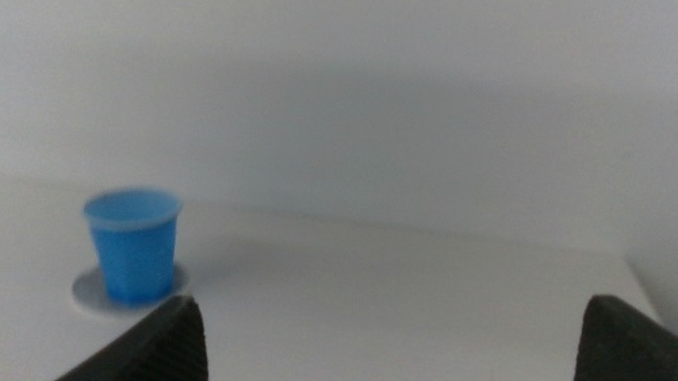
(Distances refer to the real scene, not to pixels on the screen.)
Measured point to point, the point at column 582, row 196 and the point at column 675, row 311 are 6.4 inches apart.
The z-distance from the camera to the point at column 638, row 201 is 23.9 inches.
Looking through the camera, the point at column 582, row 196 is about 24.2 inches away.
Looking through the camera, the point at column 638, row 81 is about 22.3 inches away.
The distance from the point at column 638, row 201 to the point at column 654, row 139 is 2.6 inches.
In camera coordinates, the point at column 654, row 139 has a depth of 23.0 inches.
